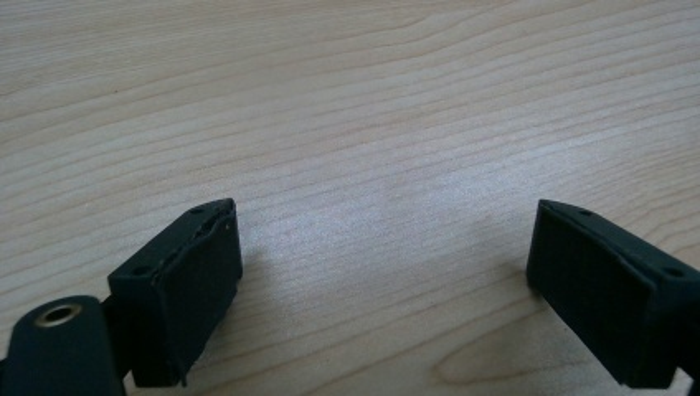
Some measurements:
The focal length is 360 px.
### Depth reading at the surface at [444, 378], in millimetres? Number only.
103

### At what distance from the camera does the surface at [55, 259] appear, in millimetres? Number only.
120

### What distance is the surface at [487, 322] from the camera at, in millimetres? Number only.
110

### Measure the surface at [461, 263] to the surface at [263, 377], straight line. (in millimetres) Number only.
71

